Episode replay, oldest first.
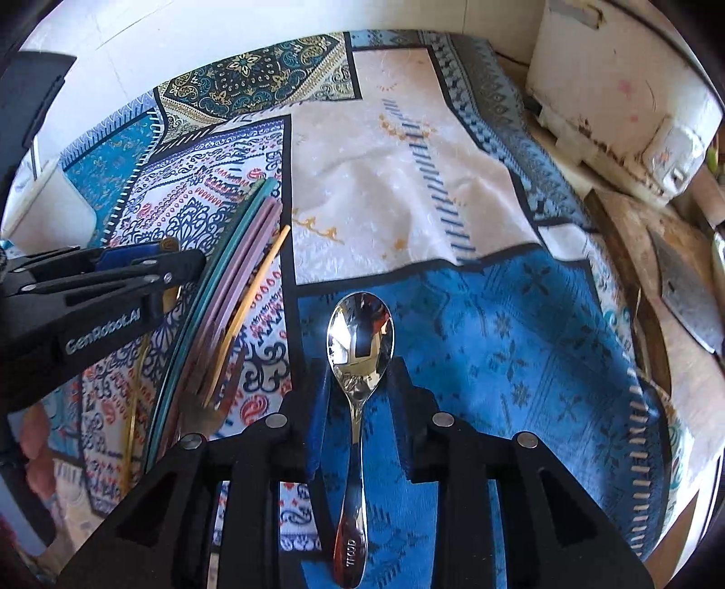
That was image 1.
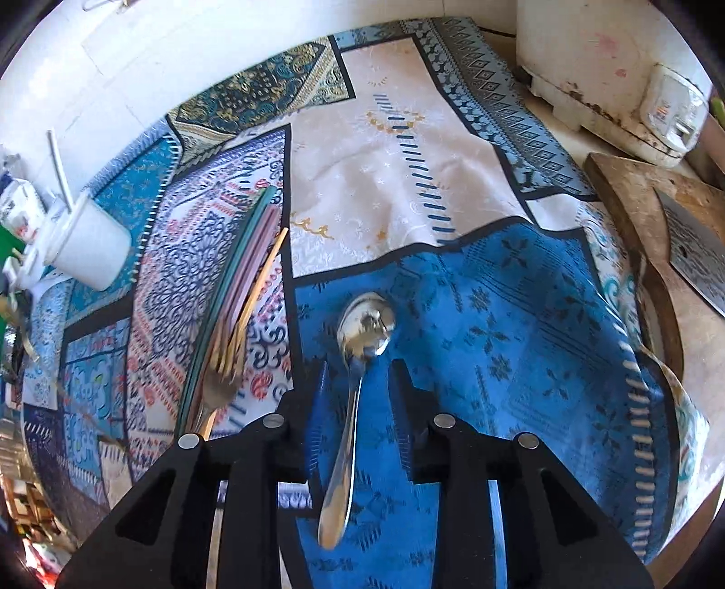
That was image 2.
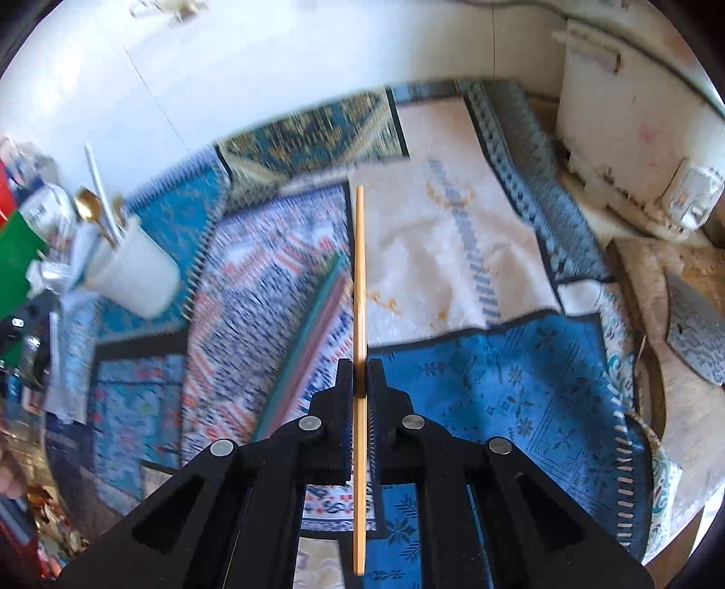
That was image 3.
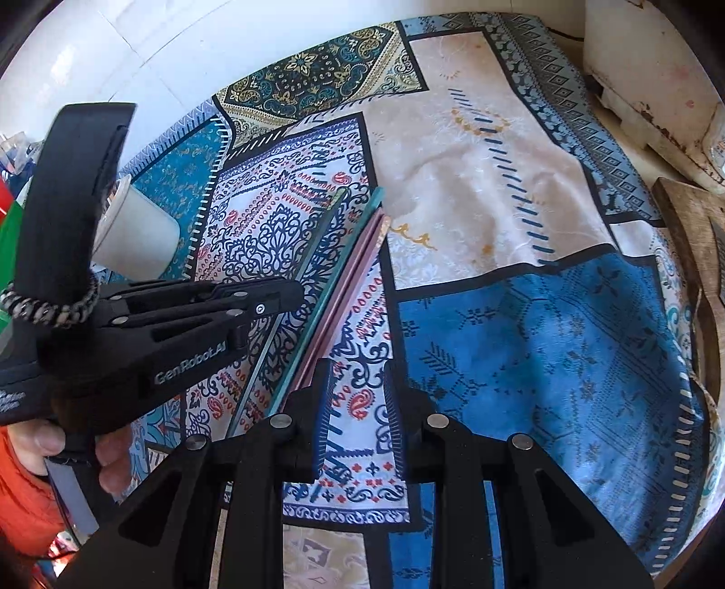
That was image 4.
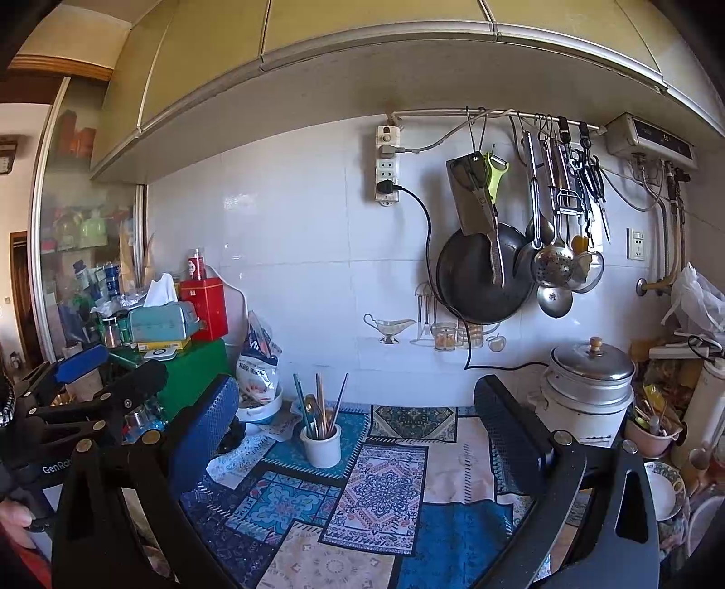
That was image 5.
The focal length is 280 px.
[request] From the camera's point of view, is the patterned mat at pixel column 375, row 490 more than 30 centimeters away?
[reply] Yep
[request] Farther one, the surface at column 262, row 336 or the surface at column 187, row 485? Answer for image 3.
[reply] The surface at column 262, row 336.
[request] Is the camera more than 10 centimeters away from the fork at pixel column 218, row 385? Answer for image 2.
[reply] Yep
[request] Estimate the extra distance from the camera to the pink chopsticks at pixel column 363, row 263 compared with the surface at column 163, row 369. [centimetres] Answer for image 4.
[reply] 9.0 centimeters more distance.
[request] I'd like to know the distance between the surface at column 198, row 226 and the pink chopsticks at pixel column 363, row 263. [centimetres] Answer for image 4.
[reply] Just about 19.3 centimeters.
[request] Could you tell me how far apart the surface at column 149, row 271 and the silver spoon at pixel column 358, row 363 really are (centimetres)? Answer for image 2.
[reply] About 22.5 centimeters apart.
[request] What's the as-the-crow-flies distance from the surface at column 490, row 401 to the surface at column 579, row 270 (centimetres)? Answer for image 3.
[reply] roughly 14.2 centimeters
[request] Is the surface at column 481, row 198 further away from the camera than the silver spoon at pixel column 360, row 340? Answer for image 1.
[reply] Yep
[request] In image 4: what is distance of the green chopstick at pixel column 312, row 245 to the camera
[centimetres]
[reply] I'd say 18.9 centimeters.
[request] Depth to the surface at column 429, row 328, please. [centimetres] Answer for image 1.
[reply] Around 13.1 centimeters.
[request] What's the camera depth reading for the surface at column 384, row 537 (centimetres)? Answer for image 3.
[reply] 13.6 centimeters, roughly.
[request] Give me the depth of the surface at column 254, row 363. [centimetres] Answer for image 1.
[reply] Its depth is about 12.9 centimeters.
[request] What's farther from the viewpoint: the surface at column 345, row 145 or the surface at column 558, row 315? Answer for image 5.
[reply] The surface at column 345, row 145 is the more distant one.
